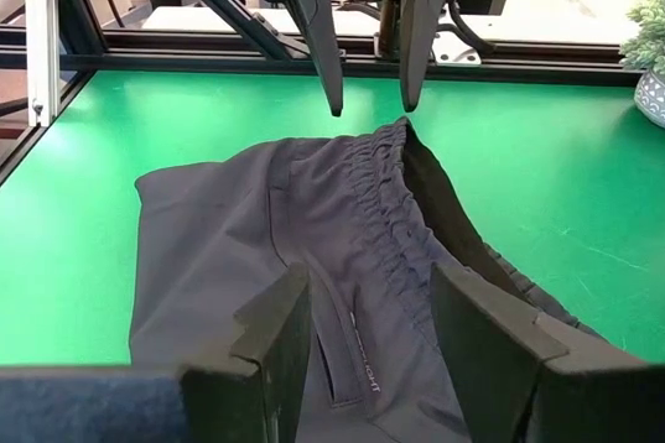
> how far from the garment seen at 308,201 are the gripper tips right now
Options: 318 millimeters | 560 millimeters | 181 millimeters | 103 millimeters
181 millimeters
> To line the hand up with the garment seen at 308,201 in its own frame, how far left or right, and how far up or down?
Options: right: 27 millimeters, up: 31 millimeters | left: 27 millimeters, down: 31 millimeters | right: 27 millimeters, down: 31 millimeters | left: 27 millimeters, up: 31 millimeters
left: 27 millimeters, down: 31 millimeters
